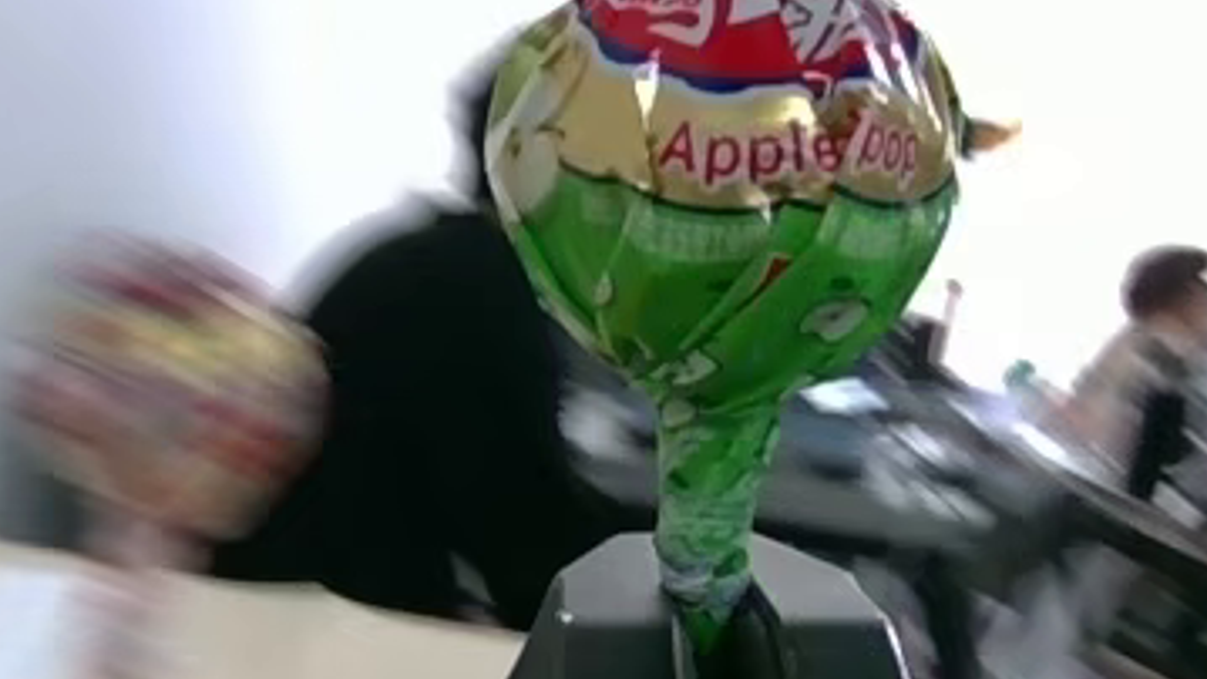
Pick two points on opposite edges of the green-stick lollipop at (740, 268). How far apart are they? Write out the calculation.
Actual span ≈ 2.5 cm
Endpoints: (579, 342), (955, 170)
Apparent span = √((955 - 579)² + (342 - 170)²) = 413 px
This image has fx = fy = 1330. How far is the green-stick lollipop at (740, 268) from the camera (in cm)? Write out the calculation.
Distance from the camera = focal length · actual span / apparent span = 1330 · 2.5 / 413 = 8.1 cm
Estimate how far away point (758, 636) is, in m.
0.079
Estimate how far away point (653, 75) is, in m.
0.077
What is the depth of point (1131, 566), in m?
0.288
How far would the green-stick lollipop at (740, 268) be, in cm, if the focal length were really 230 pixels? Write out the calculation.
Distance from the camera = focal length · actual span / apparent span = 230 · 2.5 / 413 = 1.4 cm
